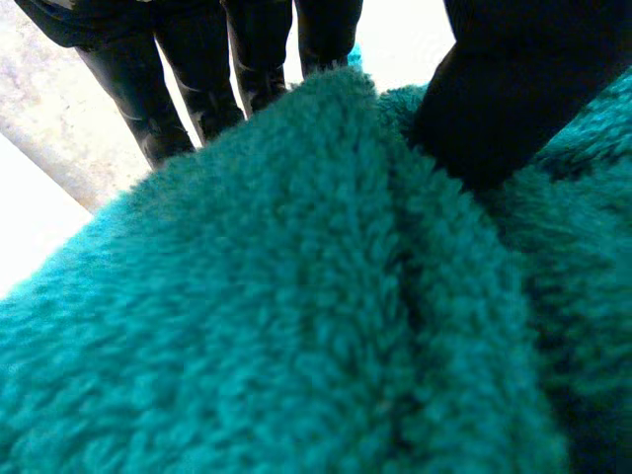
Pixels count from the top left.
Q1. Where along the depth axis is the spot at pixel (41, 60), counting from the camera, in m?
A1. The camera is 0.413 m from the spot at pixel (41, 60).

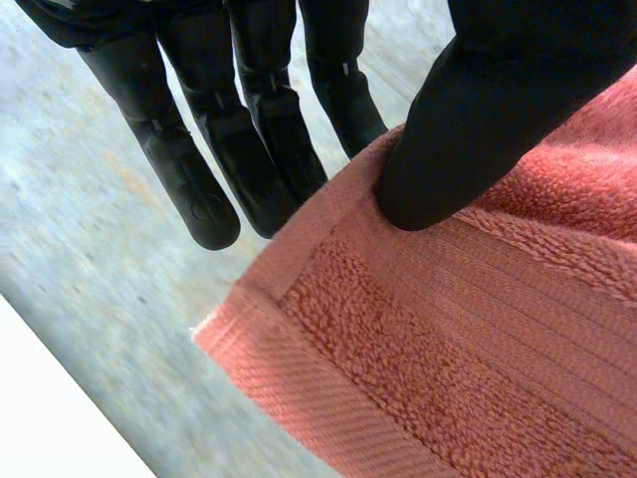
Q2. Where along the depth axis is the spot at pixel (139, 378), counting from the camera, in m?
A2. The camera is 0.483 m from the spot at pixel (139, 378).

